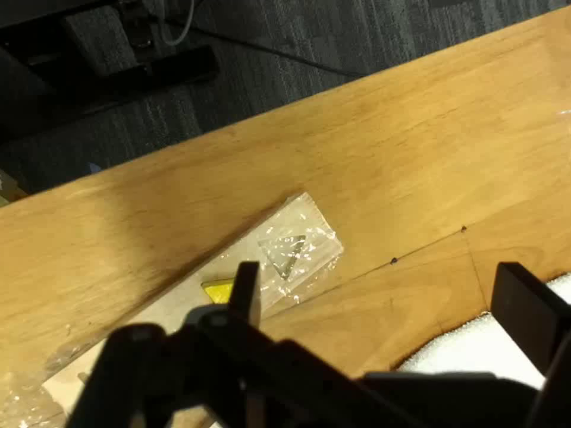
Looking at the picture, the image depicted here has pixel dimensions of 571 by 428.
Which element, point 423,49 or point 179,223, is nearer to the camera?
point 179,223

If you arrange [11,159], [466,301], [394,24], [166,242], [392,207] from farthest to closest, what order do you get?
1. [394,24]
2. [11,159]
3. [466,301]
4. [392,207]
5. [166,242]

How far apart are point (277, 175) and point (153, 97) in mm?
829

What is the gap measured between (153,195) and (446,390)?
0.25m

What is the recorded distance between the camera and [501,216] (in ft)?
1.22

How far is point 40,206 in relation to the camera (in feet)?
0.94

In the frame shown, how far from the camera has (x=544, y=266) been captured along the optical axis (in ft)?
1.27

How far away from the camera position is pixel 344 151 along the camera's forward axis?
332 millimetres

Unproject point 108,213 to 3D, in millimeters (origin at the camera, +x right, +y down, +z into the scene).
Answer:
(-119, -1, 297)

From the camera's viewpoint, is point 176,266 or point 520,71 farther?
point 520,71

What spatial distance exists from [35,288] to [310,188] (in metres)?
0.20

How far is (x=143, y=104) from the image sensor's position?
1045mm

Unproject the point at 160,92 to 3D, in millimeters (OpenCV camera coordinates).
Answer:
(-297, -290, 1052)

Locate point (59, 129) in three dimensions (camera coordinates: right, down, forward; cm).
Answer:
(-51.5, -19.2, 100.9)

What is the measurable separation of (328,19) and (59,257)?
102.9 cm

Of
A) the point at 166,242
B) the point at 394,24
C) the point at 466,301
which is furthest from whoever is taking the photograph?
the point at 394,24

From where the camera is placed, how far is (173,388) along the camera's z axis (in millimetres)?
110

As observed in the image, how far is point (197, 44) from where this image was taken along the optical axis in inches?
42.11

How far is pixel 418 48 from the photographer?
1.20m

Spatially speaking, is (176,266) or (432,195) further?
(432,195)

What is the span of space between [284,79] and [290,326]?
894 mm

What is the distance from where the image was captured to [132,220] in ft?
0.99

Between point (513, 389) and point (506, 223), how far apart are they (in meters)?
0.32
